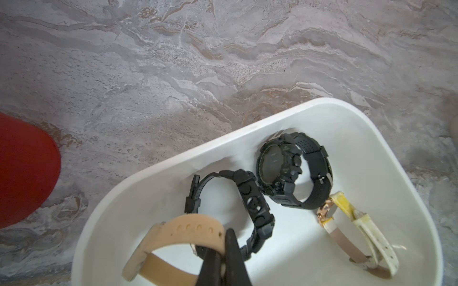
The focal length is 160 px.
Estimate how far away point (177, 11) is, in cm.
21.9
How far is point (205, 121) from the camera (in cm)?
18.5
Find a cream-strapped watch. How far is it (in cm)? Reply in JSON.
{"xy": [380, 247], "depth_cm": 13.0}
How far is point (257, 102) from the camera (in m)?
0.203
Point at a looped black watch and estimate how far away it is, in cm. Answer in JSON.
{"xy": [279, 170], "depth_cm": 13.9}
